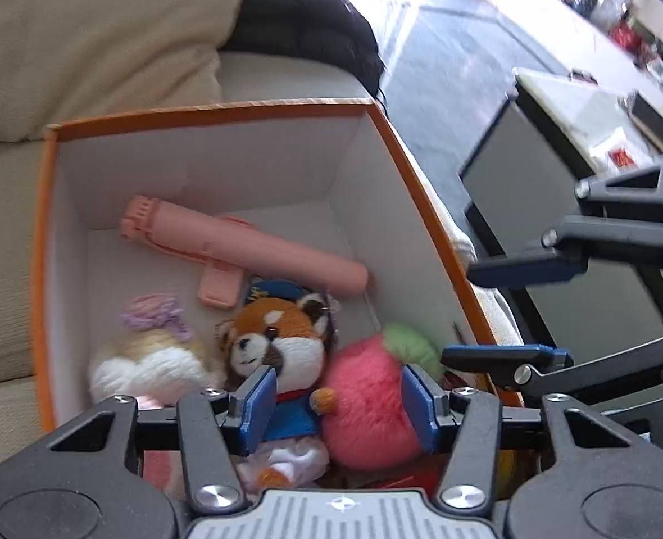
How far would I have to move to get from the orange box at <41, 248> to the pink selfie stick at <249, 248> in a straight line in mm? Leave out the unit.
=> 149
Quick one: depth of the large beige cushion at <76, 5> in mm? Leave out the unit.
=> 334
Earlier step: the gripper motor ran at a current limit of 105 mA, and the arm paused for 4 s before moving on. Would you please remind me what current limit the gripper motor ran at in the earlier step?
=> The gripper motor ran at a current limit of 105 mA.
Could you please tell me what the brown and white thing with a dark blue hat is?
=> A plush animal toy
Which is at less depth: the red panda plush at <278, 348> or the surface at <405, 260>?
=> red panda plush at <278, 348>
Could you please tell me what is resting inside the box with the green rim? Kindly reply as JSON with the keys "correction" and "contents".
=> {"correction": "The rim of the box is orange, not green.", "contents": "plush toys and a pink tube-shaped object"}
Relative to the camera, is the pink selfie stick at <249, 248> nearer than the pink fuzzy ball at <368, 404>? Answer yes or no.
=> No
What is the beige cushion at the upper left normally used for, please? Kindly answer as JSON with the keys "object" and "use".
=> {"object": "beige cushion", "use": "supporting someone comfortably while they sit or lean back"}
